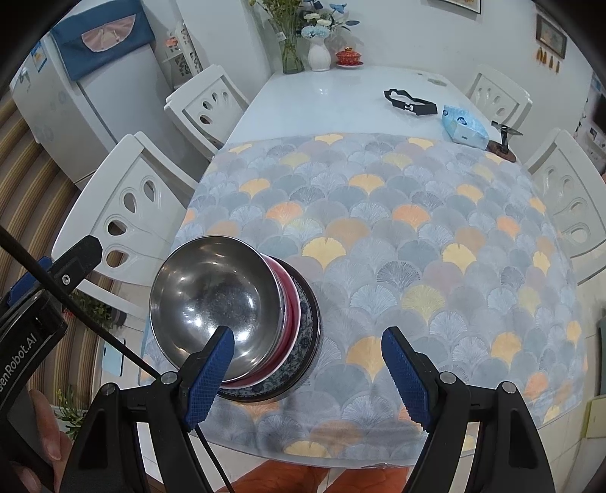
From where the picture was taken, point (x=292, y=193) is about 0.366 m away.
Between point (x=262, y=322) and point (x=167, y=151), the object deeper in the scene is point (x=167, y=151).
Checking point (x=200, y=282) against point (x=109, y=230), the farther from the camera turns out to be point (x=109, y=230).
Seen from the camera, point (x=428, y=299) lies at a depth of 0.261 m.
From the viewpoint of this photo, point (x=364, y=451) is 0.199 m away.
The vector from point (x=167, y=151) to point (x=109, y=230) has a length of 0.819 m.
